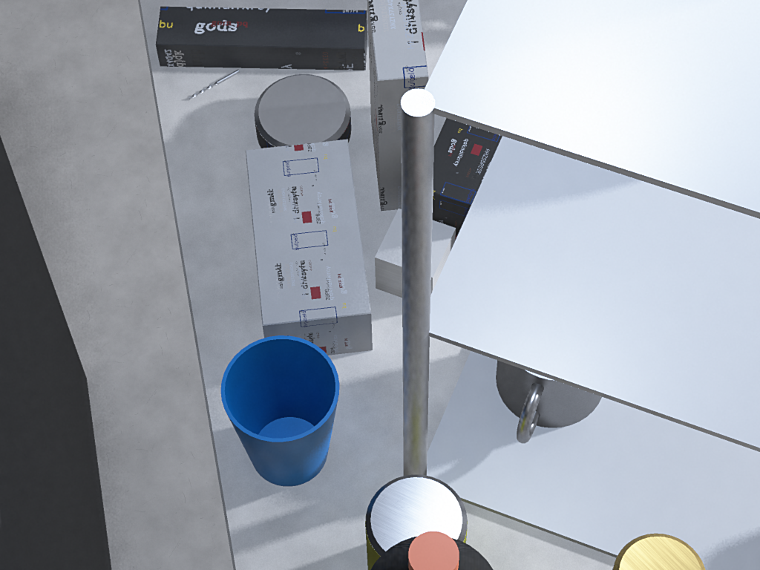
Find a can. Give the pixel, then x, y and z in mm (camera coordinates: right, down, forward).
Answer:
[412, 513], at (23, 165, 1250)

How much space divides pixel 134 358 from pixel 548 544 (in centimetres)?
125.2

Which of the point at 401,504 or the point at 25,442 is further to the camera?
the point at 25,442

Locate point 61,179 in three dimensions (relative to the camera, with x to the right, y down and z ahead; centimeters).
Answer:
(-48.9, -16.2, 266.0)

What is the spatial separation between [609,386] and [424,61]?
348 millimetres

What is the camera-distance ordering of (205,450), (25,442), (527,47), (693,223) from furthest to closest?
1. (205,450)
2. (25,442)
3. (693,223)
4. (527,47)

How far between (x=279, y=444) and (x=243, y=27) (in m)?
0.460

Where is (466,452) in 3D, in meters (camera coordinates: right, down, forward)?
(0.069, 0.134, 1.388)

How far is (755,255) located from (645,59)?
27.7 cm

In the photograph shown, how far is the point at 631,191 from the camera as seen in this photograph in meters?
1.207

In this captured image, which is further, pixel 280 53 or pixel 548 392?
pixel 280 53

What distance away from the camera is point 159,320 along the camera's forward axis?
2533 mm

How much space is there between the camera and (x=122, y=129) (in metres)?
2.705

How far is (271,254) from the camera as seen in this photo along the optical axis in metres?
1.414

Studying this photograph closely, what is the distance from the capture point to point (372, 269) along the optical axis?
1.481m

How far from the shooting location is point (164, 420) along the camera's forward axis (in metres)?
2.452

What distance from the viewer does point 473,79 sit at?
0.942 m

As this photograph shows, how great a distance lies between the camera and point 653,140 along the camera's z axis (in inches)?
36.24
